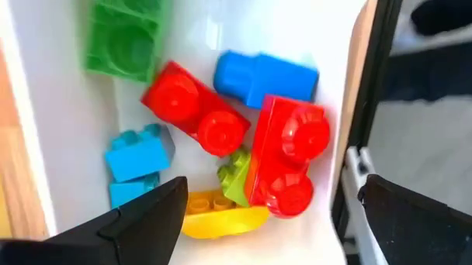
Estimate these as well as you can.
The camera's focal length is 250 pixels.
> Would a line sliding down from the top of the photo reach the light green block @ <231, 173> before the yellow block @ <216, 218>?
yes
> If a loop walks image rows from top to bottom, which of the light green block @ <231, 173> or the yellow block @ <216, 218> does it hit first?
the light green block
